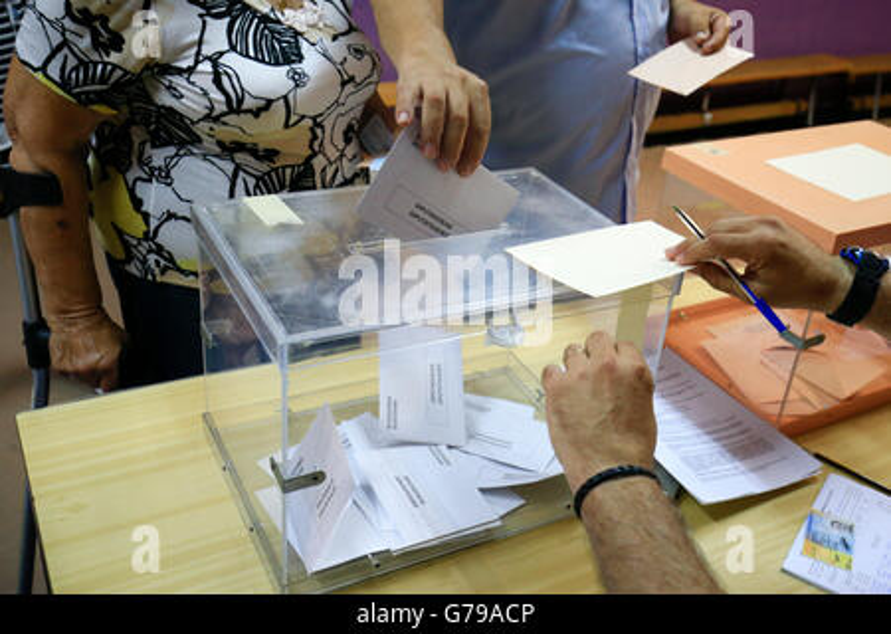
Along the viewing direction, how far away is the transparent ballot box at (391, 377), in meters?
~1.306 m
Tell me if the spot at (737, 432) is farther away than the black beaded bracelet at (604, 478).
yes
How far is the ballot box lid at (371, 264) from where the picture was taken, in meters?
~1.221 m
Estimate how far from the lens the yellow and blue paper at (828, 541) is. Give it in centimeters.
~120.6 cm
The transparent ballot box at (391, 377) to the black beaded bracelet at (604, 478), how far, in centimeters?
~29.8 cm
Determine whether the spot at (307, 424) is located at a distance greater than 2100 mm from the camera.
no
